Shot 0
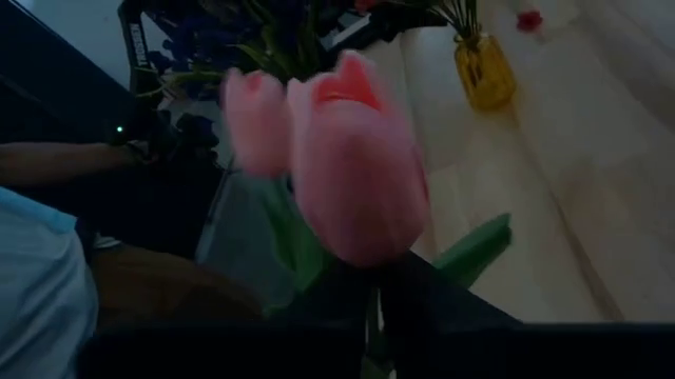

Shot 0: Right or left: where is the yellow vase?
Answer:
right
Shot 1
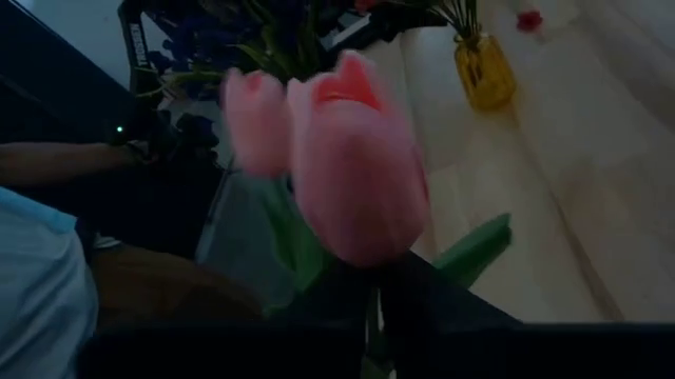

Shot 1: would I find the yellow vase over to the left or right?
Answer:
right
